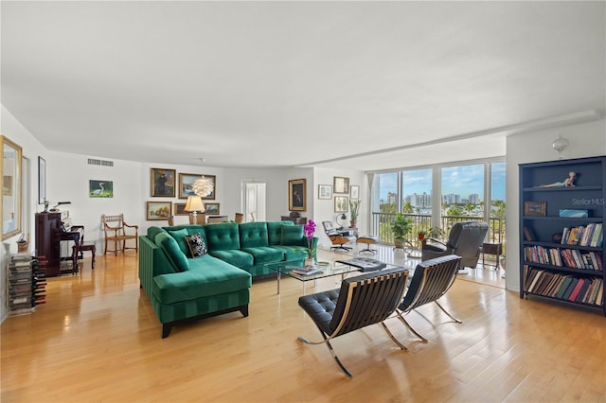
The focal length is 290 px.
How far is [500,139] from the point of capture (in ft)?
15.0

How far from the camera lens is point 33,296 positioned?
3.44 meters

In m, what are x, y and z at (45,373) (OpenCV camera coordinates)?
(-2.01, 1.35, 2.25)

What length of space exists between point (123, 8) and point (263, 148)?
414 centimetres

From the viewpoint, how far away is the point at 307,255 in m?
4.94

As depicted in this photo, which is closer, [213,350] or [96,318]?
[213,350]

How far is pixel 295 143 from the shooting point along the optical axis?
516 cm

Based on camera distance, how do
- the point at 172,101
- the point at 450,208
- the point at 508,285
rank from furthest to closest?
the point at 450,208, the point at 508,285, the point at 172,101

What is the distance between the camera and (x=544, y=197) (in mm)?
4043

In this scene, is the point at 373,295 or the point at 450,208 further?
the point at 450,208

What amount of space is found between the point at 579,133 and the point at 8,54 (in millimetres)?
5884

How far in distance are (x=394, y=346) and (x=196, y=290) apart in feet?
6.71

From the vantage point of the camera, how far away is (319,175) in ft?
27.9

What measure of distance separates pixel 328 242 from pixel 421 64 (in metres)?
6.95

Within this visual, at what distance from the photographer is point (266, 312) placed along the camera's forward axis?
349 cm

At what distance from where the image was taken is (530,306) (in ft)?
12.1

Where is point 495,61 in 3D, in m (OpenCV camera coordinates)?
(1.44, -1.04, 2.15)

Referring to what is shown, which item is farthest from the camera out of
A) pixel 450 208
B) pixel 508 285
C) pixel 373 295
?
pixel 450 208

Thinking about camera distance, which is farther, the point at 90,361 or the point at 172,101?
the point at 172,101

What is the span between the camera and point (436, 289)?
2.98 metres

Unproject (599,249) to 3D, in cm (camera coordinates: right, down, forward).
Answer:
(350, 56, 339)

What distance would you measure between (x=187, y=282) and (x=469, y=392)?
103 inches

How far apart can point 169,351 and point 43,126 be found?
3.75 m
